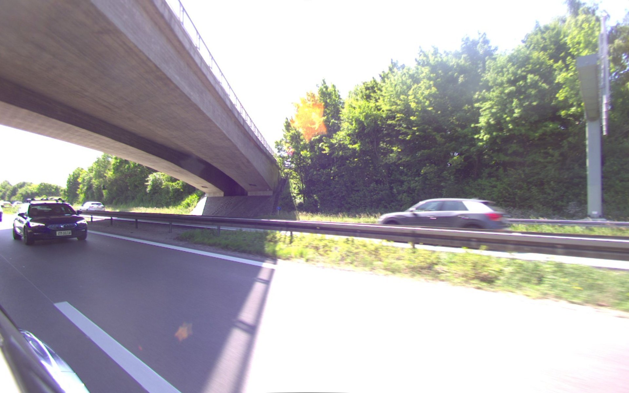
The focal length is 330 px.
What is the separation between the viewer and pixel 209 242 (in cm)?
1050

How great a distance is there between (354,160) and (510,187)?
19013mm

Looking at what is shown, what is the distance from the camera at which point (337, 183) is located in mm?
35853

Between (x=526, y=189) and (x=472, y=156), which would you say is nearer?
(x=526, y=189)

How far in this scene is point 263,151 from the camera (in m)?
36.9

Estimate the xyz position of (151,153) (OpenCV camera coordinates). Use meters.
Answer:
(-15.42, -4.01, 31.91)

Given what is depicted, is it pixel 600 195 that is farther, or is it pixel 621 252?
pixel 600 195

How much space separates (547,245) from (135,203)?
260 feet

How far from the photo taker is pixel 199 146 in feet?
83.5

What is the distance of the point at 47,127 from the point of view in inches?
835

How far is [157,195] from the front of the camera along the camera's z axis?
66.1 m

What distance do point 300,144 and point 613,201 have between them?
30.8 metres

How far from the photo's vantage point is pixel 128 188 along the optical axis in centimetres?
7424

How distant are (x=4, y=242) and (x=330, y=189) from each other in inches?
1101

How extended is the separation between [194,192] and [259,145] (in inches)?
1391

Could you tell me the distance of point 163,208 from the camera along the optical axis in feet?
206

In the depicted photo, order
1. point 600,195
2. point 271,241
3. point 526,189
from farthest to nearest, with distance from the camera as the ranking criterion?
point 526,189 → point 600,195 → point 271,241

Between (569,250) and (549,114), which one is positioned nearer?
(569,250)

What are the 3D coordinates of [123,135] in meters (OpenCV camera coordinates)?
(-15.39, -4.85, 26.99)

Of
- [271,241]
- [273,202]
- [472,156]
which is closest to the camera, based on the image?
[271,241]

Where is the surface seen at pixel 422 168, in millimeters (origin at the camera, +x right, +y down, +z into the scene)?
(10401, -2399, 30008)

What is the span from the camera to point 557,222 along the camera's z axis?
8.24 metres

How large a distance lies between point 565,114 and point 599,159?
348 cm
